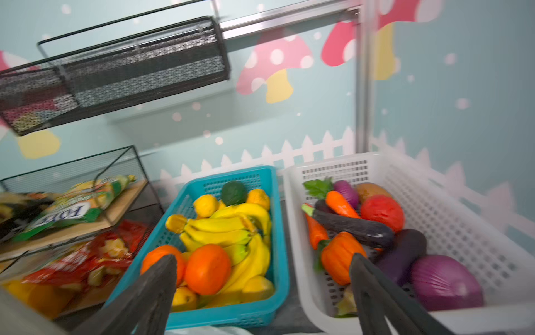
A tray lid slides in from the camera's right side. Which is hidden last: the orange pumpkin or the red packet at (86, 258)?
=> the red packet
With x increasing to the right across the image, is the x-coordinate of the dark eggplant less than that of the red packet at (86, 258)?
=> no
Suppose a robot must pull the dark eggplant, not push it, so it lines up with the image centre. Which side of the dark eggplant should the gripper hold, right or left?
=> left
